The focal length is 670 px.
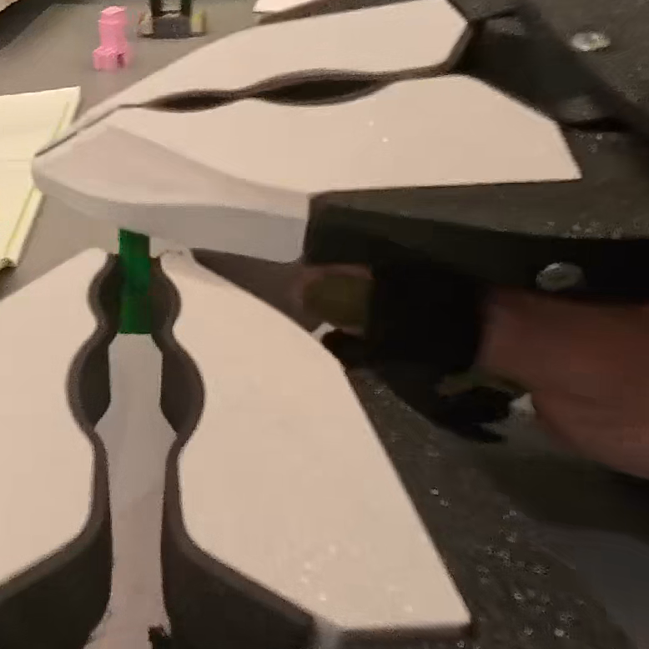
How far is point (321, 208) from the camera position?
0.354 ft

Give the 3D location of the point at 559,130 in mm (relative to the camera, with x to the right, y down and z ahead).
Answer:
(35, -31, 123)

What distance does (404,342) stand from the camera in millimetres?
142

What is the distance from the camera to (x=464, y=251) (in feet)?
0.36

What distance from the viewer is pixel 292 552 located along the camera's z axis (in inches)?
2.86

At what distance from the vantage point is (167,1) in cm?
60.5

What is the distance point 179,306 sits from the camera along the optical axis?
107 millimetres

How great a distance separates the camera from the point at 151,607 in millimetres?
170

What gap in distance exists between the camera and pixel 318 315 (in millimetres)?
142

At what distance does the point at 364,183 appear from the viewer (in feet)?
0.36
